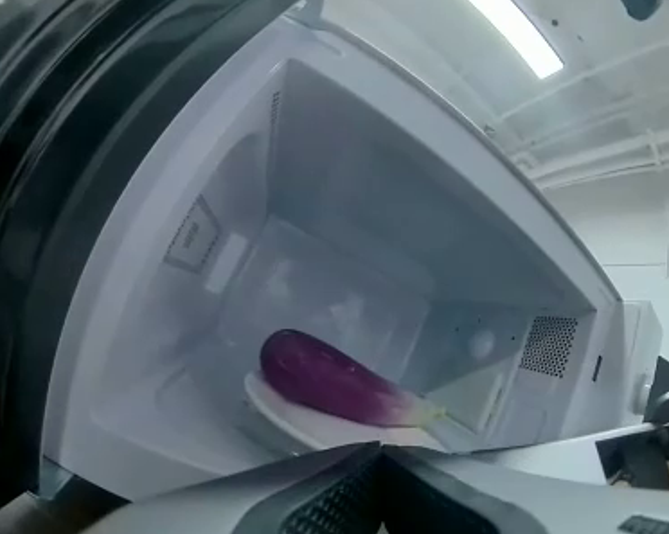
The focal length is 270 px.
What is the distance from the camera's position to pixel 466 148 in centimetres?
13.3

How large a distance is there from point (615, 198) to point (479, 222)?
8.875 feet

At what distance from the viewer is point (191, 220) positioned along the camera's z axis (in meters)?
0.197

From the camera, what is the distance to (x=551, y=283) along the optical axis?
16.5 cm

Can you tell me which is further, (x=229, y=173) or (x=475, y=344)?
(x=475, y=344)

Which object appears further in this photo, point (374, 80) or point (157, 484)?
point (374, 80)

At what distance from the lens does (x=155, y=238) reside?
97 millimetres

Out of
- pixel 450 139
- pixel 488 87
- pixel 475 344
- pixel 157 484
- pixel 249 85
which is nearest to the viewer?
pixel 157 484

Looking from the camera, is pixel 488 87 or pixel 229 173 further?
pixel 488 87

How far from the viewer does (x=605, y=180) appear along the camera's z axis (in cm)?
172.0

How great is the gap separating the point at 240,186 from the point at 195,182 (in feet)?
0.400

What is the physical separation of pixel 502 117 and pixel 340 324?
2.766 meters

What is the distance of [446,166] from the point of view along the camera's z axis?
0.131 metres

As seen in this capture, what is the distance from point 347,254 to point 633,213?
2514mm

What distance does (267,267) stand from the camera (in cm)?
36.0

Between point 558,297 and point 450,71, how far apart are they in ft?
9.258

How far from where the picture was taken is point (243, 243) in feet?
1.083

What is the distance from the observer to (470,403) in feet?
0.768

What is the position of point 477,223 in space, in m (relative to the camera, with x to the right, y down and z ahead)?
(0.091, -0.030, 0.161)

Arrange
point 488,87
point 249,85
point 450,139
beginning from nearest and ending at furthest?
point 249,85 < point 450,139 < point 488,87

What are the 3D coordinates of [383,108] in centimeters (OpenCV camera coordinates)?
(2.1, -7.7, 12.3)

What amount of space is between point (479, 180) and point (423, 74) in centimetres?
292.4

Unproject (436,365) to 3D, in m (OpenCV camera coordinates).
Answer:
(0.130, 0.128, 0.318)
